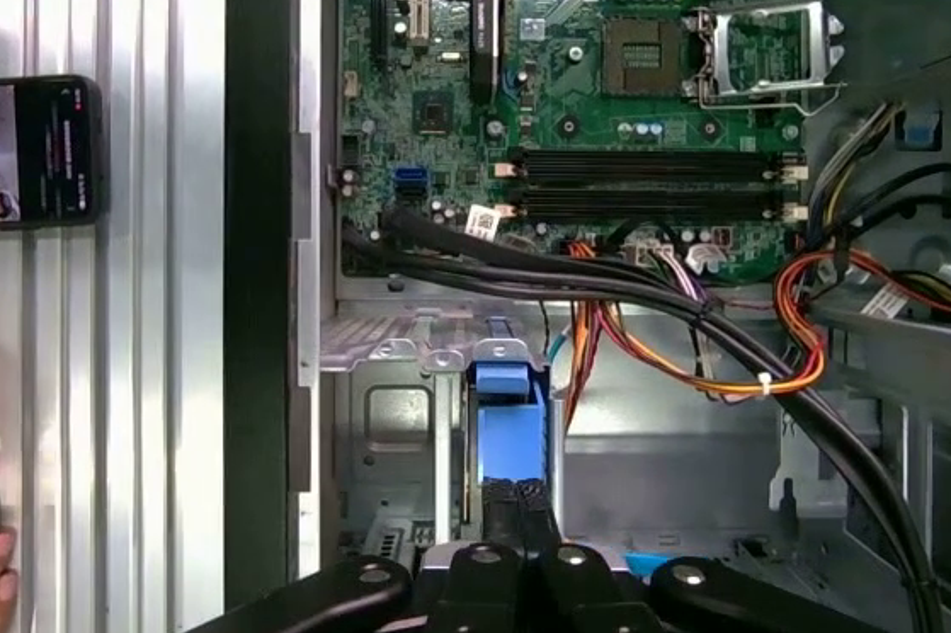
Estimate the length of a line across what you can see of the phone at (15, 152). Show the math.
Real size: about 7.9 cm
Edges: (13, 78), (18, 226)
Size in the image = sqrt((18 - 13)^2 + (226 - 78)^2) = 148 px
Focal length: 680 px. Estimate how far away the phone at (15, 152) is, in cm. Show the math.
Depth = focal length * real size / size in the image = 680 * 7.9 / 148 = 36.3 cm
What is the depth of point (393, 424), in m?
0.368
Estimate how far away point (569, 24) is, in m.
0.354
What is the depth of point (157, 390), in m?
0.369
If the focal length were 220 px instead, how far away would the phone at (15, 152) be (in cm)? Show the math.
Depth = focal length * real size / size in the image = 220 * 7.9 / 148 = 11.7 cm
